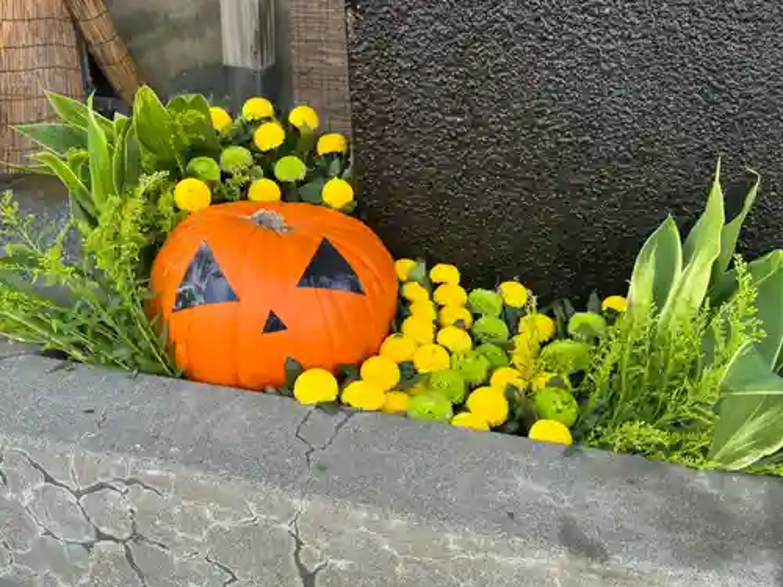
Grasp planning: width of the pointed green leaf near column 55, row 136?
About 0.04 meters across.
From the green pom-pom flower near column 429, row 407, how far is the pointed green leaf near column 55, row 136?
That's roughly 0.77 meters.
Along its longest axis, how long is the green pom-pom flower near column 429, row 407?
0.06 meters, roughly.
